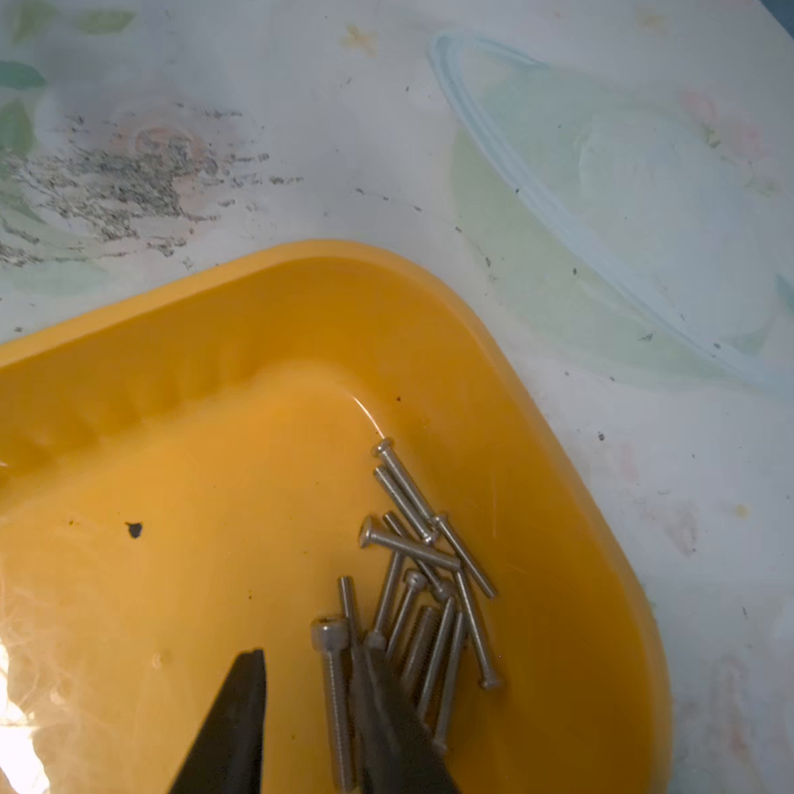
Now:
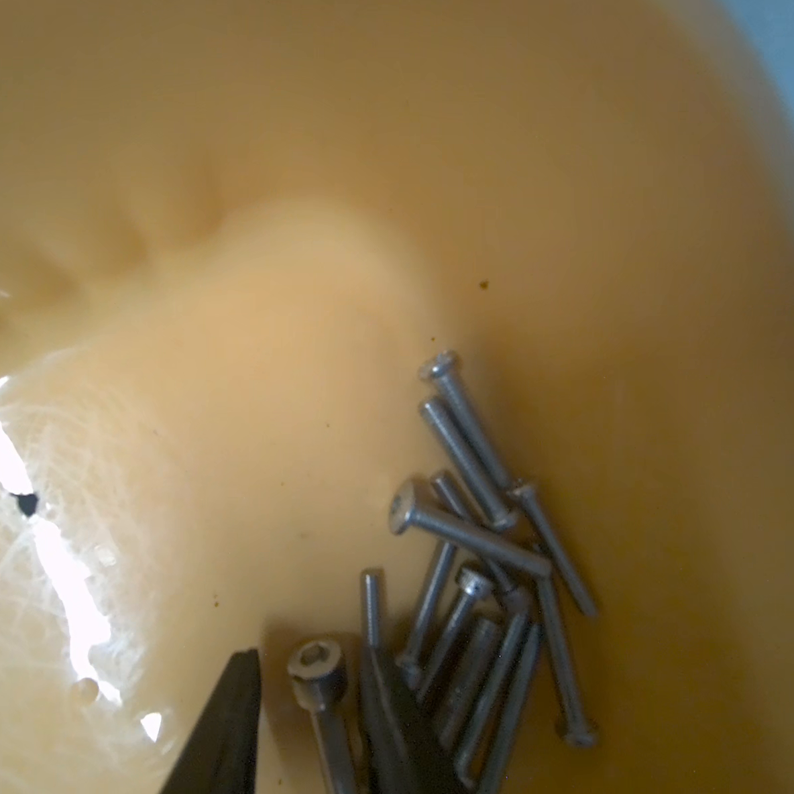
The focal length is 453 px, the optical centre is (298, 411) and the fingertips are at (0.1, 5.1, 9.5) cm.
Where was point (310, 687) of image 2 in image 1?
[322, 638]
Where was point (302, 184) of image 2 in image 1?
[297, 349]
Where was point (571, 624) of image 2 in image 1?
[481, 602]
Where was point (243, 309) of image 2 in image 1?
[266, 415]
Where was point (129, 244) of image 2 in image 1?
[208, 382]
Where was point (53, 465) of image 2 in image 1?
[153, 506]
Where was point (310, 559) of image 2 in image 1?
[309, 567]
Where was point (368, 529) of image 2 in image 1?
[345, 546]
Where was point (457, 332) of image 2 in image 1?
[390, 426]
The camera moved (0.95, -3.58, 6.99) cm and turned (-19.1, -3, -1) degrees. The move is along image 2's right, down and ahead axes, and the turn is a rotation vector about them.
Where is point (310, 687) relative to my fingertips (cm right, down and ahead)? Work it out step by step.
In image 1: (322, 638)
Lens distortion: small
Corrected for the turn = (322, 638) rotated by (19.1, 3, 1) degrees = (340, 472)
Parallax in y = 472 − 687 = -215 px
Pixels from centre = 472 − 411 = 61 px
Depth = (focal length × move down − pixels from centre × move ahead) / parallax = (453 × (-3.58) − 61 × 6.99) / (-215) = (-1621.74 − 426.39) / (-215) = -2048.13 / (-215) = 9.5 cm
Right of the camera ≈ 0.3 cm
Down from the camera ≈ 5.4 cm
Offset = (right, down, depth) − fingertips = (0.3, 5.4, 9.5) − (0.1, 5.1, 9.5) = (0.2, 0.3, 0.0) cm
If I closed now, would that point be between the fingertips? yes
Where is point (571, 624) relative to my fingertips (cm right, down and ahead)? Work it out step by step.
In image 1: (481, 602)
Lens distortion: small
Corrected for the turn = (481, 602) rotated by (19.1, 3, 1) degrees = (492, 446)
Parallax in y = 446 − 624 = -178 px
Pixels from centre = 446 − 411 = 35 px
Depth = (focal length × move down − pixels from centre × move ahead) / parallax = (453 × (-3.58) − 35 × 6.99) / (-178) = (-1621.74 − 244.65) / (-178) = -1866.39 / (-178) = 10.5 cm
Right of the camera ≈ 6.4 cm
Down from the camera ≈ 4.6 cm
Offset = (right, down, depth) − fingertips = (6.4, 4.6, 10.5) − (0.1, 5.1, 9.5) = (6.3, -0.5, 1.0) cm
If I closed now, would that point be between the fingertips? no
